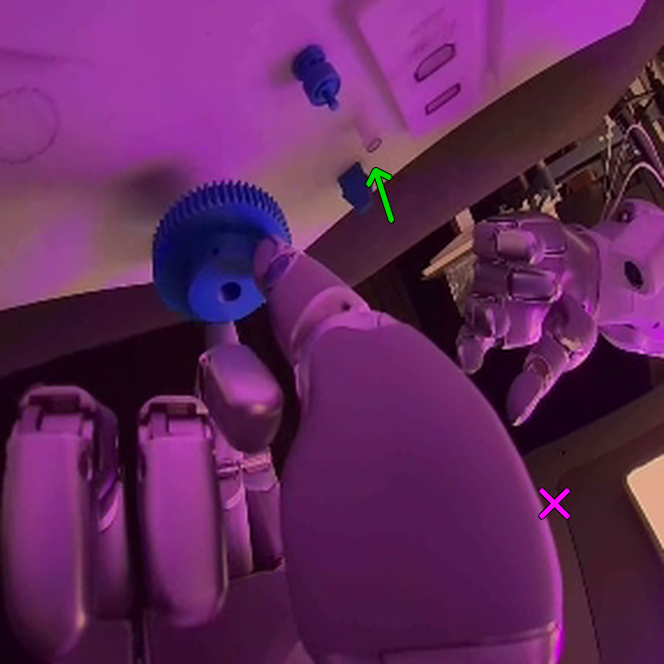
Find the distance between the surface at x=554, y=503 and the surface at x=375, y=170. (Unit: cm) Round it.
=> The surface at x=554, y=503 and the surface at x=375, y=170 are 261 centimeters apart.
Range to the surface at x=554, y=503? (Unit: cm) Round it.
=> The camera is separated from the surface at x=554, y=503 by 191 centimeters.
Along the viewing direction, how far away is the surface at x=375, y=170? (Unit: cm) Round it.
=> The estimated depth of the surface at x=375, y=170 from the camera is 23 centimeters.
